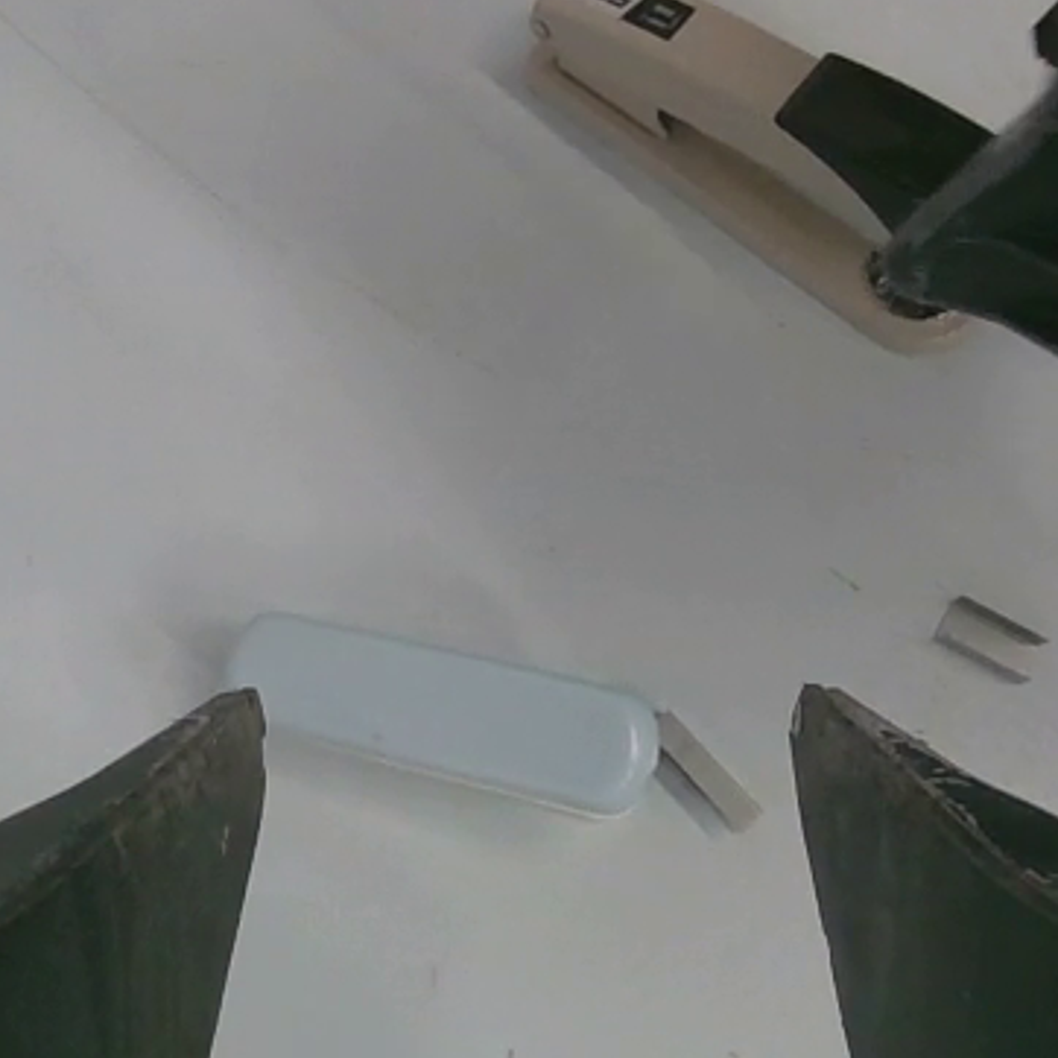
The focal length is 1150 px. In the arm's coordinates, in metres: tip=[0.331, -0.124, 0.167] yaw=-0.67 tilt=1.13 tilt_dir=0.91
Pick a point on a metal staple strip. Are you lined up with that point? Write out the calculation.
Metal staple strip: at (702, 775)
Spot straight below the gripper: (540, 772)
Error right in the image ≈ 0.042 m
Error up in the image ≈ 0.002 m
Image right, in the arm's axes = (cos(yaw), sin(yaw)) = (cos(-0.67), sin(-0.67)) = (0.784, -0.621)
Image up, in the arm's axes = (-sin(yaw), cos(yaw)) = (0.621, 0.784)
Move = error right * image right + error up * image up = 0.042 * (0.784, -0.621) + 0.002 * (0.621, 0.784) = (0.034, -0.025) m
Goal = tip + move = (0.331, -0.124) + (0.034, -0.025) = (0.365, -0.149) m
Length of the move = sqrt(0.034^2 + (-0.025)^2) = 0.042 m
Lined up (within 0.02 m)? 0.042 >= 0.02, so no
